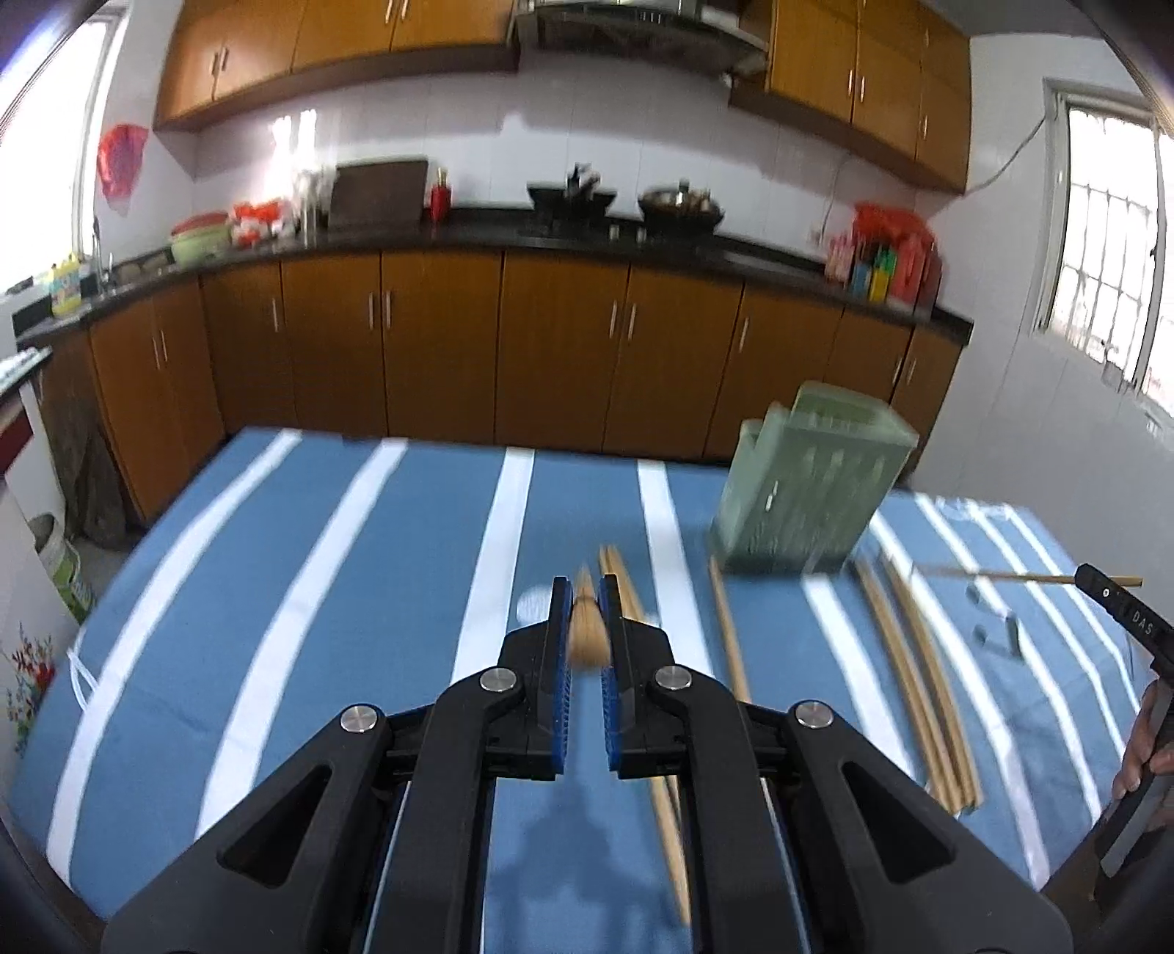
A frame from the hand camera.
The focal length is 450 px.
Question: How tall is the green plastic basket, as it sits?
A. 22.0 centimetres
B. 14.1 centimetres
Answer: B

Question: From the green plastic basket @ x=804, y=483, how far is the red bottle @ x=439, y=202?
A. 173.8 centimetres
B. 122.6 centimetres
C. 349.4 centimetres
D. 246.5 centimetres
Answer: A

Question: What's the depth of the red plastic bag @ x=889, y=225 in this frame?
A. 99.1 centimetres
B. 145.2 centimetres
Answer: B

